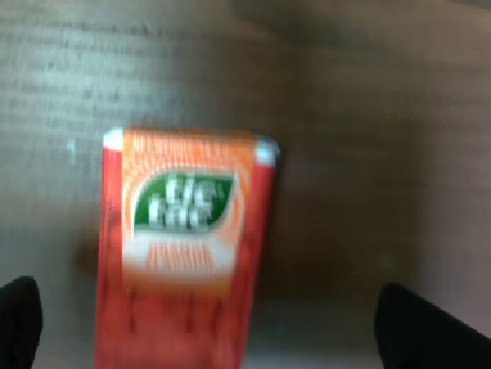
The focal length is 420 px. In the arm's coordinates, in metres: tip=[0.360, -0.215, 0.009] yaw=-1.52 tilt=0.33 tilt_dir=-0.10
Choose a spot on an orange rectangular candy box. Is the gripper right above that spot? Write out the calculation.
Orange rectangular candy box: at (187, 179)
Going straight down, the gripper lands at: (198, 271)
Gap right in the picture ~ -0.004 m
Gap up in the picture ~ 0.030 m
Picture right, in the arm's axes = (cos(yaw), sin(yaw)) = (cos(-1.52), sin(-1.52)) = (0.051, -0.999)
Picture up, in the arm's axes = (-sin(yaw), cos(yaw)) = (0.999, 0.051)
Move = gap right * picture right + gap up * picture up = -0.004 * (0.051, -0.999) + 0.030 * (0.999, 0.051) = (0.030, 0.006) m
Target = tip + move = (0.360, -0.215) + (0.030, 0.006) = (0.390, -0.209) m
Distance to move = sqrt(0.030**2 + 0.006**2) = 0.031 m
Lined up (within 0.02 m)? 0.031 >= 0.02, so no
